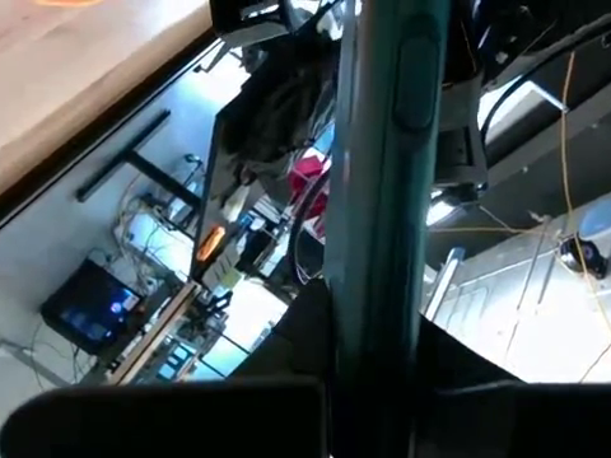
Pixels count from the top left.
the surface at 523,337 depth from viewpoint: 3.14 meters
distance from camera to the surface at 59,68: 0.38 meters
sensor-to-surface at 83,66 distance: 0.41 meters
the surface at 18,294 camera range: 2.39 meters
